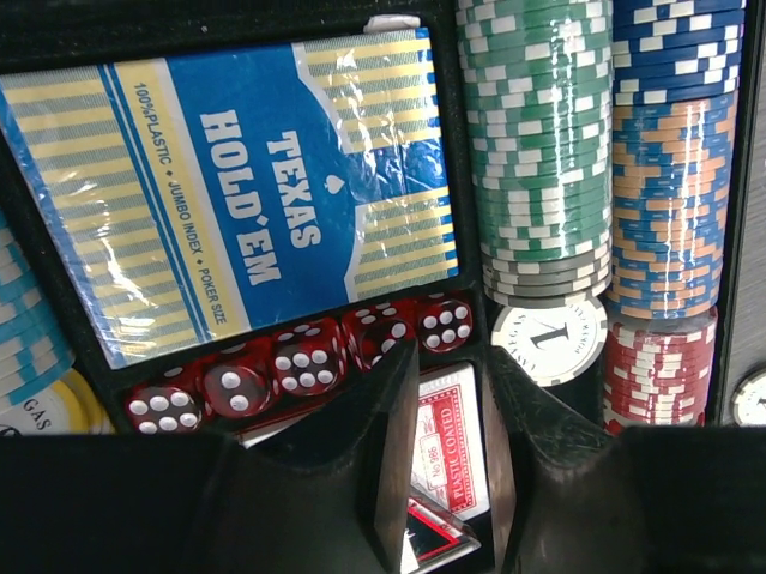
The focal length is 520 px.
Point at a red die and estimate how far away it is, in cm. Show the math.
Position in the image: (309, 355)
Edge pixels: (272, 369), (345, 349)
Span in pixels = sqrt((345 - 272)^2 + (369 - 349)^2) = 76 px
Real span ≈ 2.0 cm
Distance from the camera = focal length * real span / span in pixels = 520 * 2.0 / 76 = 13.7 cm
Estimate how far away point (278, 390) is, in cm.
14.3
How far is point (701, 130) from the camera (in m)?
0.141
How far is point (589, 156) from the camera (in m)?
0.130
